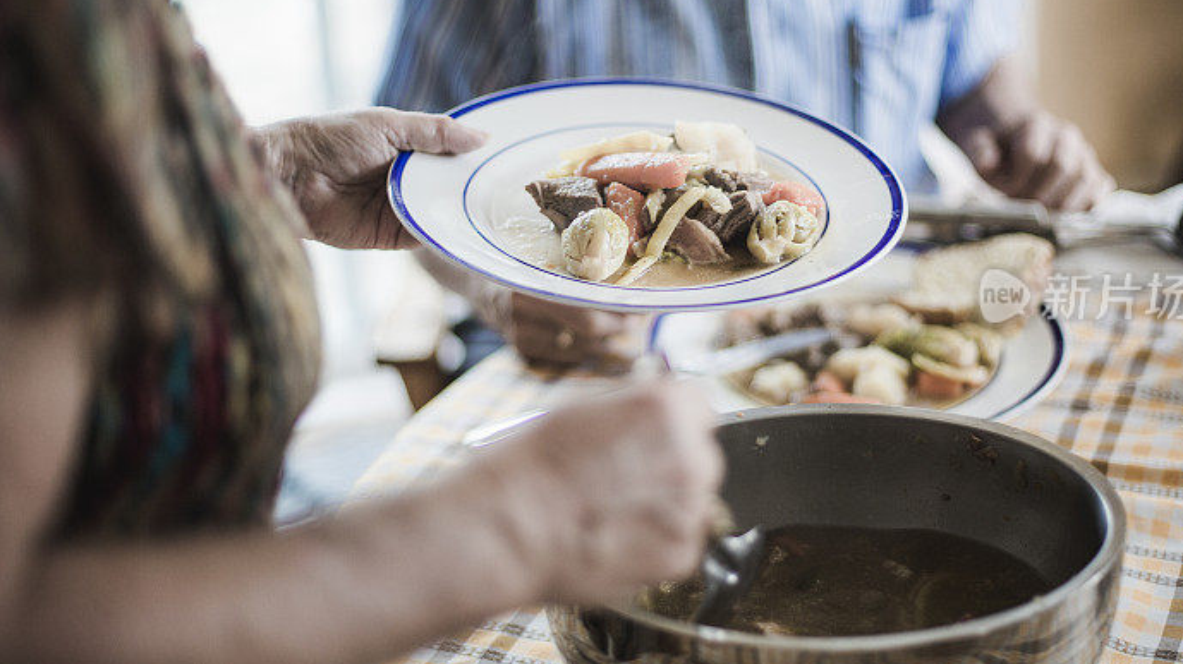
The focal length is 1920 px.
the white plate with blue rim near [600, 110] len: 0.28 m
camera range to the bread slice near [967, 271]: 1.27 m
